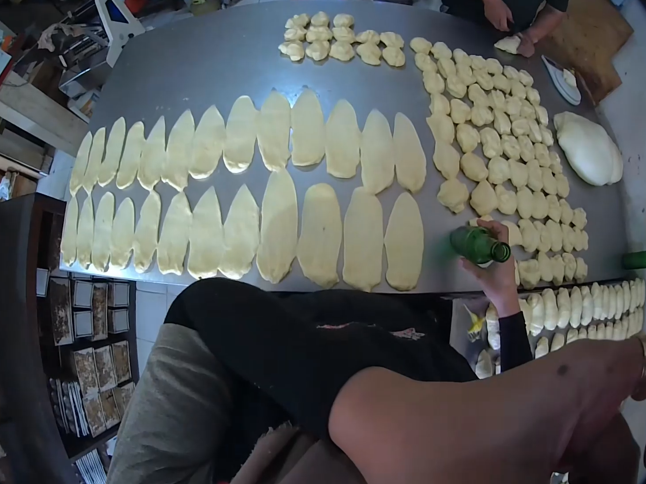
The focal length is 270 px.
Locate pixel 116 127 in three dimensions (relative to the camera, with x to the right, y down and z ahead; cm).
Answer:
(-56.1, -32.2, 54.1)

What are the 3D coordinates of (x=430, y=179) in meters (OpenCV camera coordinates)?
(0.225, -0.130, 0.525)

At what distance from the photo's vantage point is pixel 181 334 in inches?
7.44

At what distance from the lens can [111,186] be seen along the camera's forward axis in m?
0.518

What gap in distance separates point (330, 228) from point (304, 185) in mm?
99

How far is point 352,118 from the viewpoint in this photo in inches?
21.28

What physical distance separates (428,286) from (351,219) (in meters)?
0.198

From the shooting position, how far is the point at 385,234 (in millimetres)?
514

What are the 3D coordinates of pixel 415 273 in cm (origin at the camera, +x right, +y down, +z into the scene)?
(17.6, 5.9, 49.7)

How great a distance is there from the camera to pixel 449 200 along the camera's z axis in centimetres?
50.5

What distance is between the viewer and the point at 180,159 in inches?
20.88

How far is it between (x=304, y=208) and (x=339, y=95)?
0.282 metres

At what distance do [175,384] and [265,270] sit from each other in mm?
349

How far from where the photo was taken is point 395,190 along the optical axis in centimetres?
52.2

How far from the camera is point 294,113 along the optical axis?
1.792 ft

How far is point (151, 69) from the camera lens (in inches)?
22.36

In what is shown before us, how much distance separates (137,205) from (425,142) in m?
0.661

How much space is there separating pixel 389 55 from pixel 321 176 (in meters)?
0.372
